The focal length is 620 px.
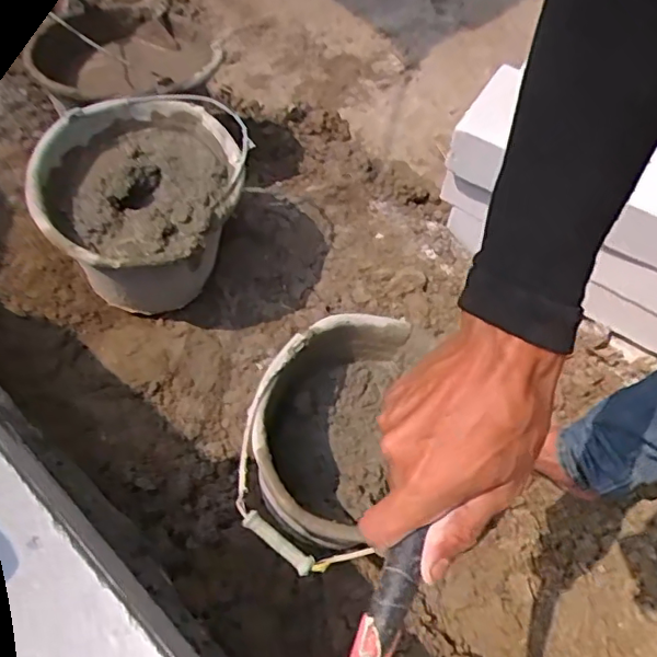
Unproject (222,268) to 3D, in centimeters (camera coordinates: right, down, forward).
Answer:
(-15.8, -8.9, 93.5)

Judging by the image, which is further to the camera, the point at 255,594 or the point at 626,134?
the point at 255,594

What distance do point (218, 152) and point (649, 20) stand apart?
64.2 centimetres

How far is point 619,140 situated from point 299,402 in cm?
49.3

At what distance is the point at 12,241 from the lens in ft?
2.962

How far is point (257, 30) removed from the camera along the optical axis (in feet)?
4.365

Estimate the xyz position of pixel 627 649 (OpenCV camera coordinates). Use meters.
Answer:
(0.367, 0.394, 0.764)

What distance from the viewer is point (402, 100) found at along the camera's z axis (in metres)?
1.310

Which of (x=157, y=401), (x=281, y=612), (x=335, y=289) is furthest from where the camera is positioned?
(x=335, y=289)

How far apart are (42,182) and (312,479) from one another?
486mm

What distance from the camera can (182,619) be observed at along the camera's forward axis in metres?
0.549

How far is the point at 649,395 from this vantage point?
2.367 feet

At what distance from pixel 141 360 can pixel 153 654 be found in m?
0.535

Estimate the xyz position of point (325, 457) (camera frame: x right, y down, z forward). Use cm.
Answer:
(-0.3, 15.7, 76.3)

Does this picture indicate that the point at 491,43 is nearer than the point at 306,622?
No

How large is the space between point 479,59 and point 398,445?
1.182 m

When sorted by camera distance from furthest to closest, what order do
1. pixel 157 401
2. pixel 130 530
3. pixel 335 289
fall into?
pixel 335 289
pixel 157 401
pixel 130 530

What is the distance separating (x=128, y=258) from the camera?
28.37 inches

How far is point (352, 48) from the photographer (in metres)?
1.356

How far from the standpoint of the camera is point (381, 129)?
1.301 m

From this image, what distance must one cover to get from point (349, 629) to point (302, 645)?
0.064 meters

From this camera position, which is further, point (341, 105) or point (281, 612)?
point (341, 105)

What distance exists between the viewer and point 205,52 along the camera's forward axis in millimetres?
1041
